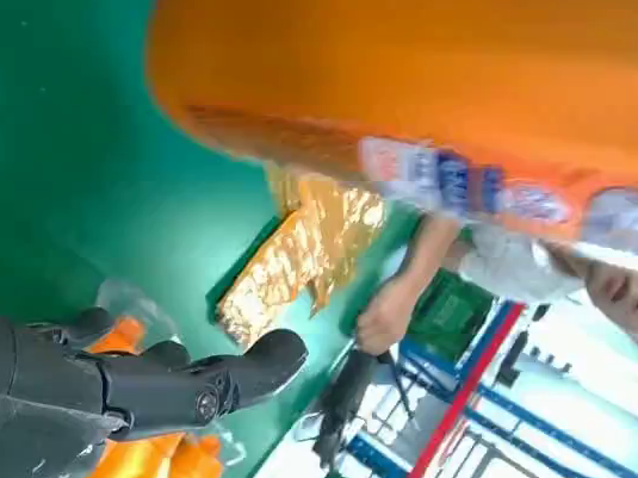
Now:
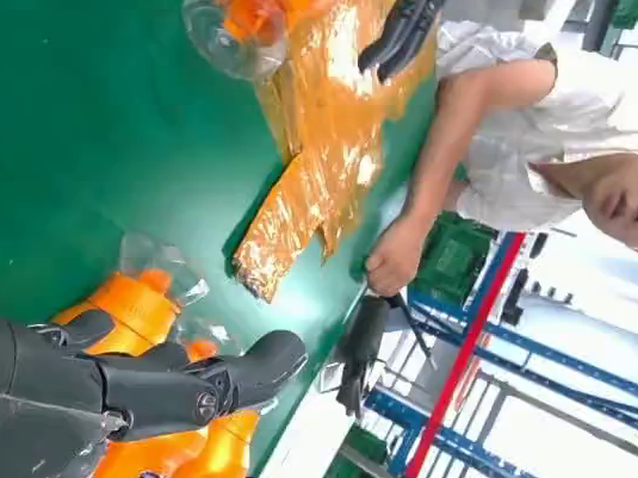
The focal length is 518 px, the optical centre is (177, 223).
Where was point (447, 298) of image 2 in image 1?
[442, 353]
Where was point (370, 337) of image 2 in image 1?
[353, 393]
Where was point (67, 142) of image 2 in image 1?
[55, 188]
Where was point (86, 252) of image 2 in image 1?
[63, 292]
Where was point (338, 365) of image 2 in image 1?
[317, 416]
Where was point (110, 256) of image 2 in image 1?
[87, 299]
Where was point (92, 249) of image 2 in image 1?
[70, 291]
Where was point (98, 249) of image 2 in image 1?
[76, 291]
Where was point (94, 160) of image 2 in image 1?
[82, 206]
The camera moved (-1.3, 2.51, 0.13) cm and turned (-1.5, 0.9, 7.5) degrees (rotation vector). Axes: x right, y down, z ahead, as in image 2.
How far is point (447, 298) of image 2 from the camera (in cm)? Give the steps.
In image 1: (442, 353)
Lens distortion: small
Without the rotation = (442, 353) rotated by (1.5, -0.9, -7.5) degrees = (444, 303)
Parallax in y = 303 - 298 = 5 px, too small to triangulate
Estimated depth ~ 227.0 cm
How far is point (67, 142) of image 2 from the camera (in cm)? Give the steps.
In image 1: (55, 188)
Lens distortion: small
Without the rotation = (55, 188) rotated by (1.5, -0.9, -7.5) degrees = (42, 191)
Parallax in y = 191 - 142 = 49 px
Pixels from centre = 191 - 223 = -32 px
Depth = (focal length * move down - pixels from centre * move ahead) / parallax = (518 * 2.51 - (-32) * 0.13) / 49 = (1300.18 - (-4.16)) / 49 = 1304.34 / 49 = 26.6 cm
